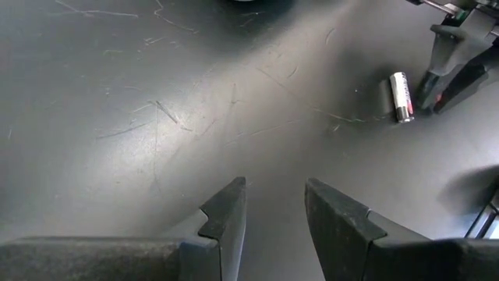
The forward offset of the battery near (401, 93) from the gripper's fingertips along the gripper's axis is 156 mm.
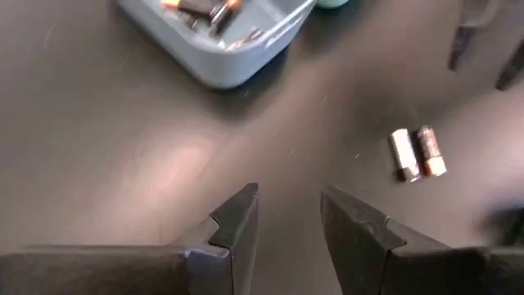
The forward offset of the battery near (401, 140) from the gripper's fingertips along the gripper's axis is 157 mm.
